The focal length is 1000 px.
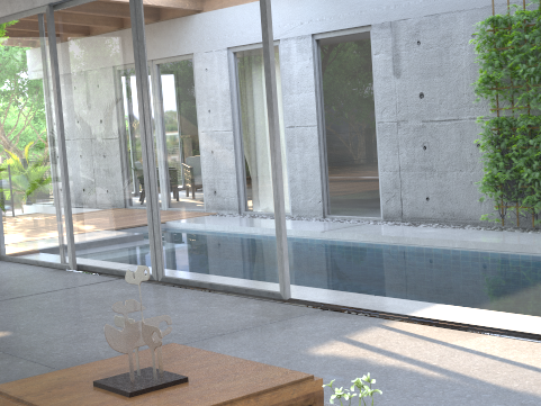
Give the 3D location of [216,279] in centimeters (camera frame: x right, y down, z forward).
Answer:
(-47, 66, 858)

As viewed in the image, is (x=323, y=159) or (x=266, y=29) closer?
(x=266, y=29)

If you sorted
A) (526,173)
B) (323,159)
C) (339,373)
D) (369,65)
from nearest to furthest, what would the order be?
(339,373)
(526,173)
(369,65)
(323,159)

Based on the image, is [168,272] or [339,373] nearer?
[339,373]

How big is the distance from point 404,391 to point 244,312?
2.56 meters

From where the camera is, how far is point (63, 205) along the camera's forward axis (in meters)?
10.4

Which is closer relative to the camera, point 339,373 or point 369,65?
point 339,373

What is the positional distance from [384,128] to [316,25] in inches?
70.6

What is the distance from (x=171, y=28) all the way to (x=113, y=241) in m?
2.33

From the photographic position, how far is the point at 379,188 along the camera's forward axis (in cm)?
1274

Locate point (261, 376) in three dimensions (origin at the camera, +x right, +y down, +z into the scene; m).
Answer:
(-0.04, 0.75, 4.28)

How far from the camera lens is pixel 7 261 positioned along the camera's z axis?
1151 centimetres

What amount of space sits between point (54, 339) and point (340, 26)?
715 centimetres

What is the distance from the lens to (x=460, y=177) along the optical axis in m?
11.7

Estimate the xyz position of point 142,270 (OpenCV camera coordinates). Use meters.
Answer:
(-0.55, 0.29, 4.23)

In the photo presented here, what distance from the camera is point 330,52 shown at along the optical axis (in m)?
13.2

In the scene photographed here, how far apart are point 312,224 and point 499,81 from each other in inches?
129

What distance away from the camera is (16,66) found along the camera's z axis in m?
10.8

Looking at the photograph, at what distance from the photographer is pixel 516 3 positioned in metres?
10.8

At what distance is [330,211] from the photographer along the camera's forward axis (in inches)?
534

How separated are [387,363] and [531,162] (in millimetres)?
5545

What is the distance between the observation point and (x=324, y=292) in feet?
26.6

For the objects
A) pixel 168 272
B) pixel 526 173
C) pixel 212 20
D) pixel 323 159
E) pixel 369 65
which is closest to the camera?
pixel 212 20
